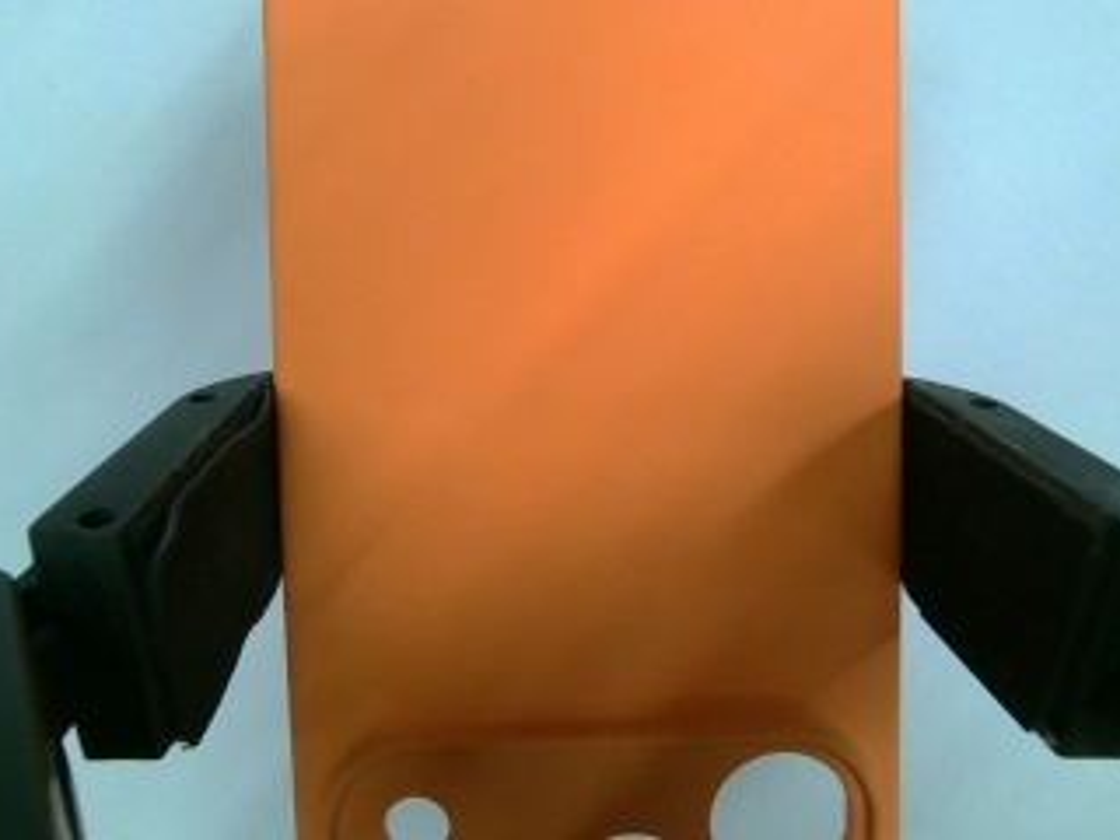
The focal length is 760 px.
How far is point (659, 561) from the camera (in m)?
0.085
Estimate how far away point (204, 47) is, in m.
0.149
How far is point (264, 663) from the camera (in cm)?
15.5
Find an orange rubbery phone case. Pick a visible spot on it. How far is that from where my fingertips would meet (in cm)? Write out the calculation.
Where the fingertips would meet: pixel (603, 433), depth ~ 11.2 cm
Orange rubbery phone case: pixel (589, 176), depth ~ 8.3 cm
Ahead = object depth - fingertip depth = 8.3 - 11.2 = -2.9 cm
Right of the fingertips ~ -0.4 cm
Down from the fingertips ~ -2.9 cm
Straight-line distance = sqrt(ahead**2 + right**2 + down**2) = sqrt((-2.9)**2 + (-0.4)**2 + (-2.9)**2) = 4.1 cm
